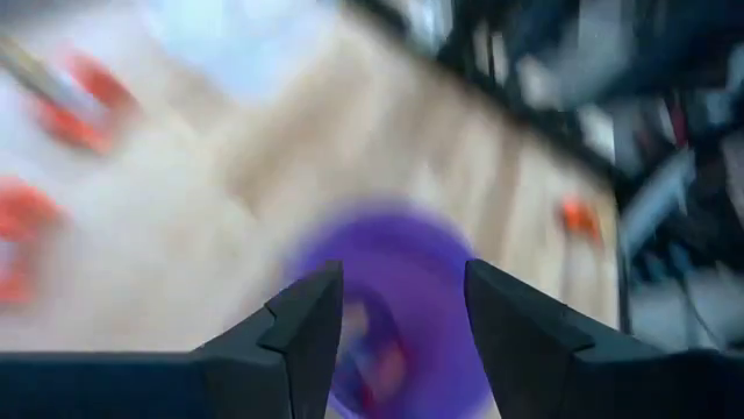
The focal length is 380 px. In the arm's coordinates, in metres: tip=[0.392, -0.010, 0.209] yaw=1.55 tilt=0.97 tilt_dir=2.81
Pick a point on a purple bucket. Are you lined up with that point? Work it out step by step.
Purple bucket: at (403, 255)
Where the gripper would land if it went straight down: (270, 380)
Offset right in the image ≈ 0.077 m
Offset up in the image ≈ 0.085 m
Image right, in the arm's axes = (cos(yaw), sin(yaw)) = (cos(1.55), sin(1.55)) = (0.021, 1.000)
Image up, in the arm's axes = (-sin(yaw), cos(yaw)) = (-1.000, 0.021)
Move = offset right × image right + offset up × image up = 0.077 × (0.021, 1.000) + 0.085 × (-1.000, 0.021) = (-0.083, 0.079) m
Target = tip + move = (0.392, -0.010) + (-0.083, 0.079) = (0.309, 0.069) m
Length of the move = √((-0.083)² + 0.079²) = 0.115 m
Lined up (within 0.02 m)? 0.115 ≥ 0.02, so no
